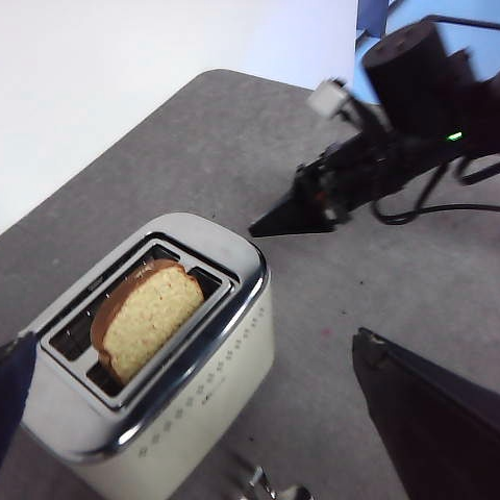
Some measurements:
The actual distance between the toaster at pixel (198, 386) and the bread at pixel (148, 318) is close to 72 mm.
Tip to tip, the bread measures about 104 mm.
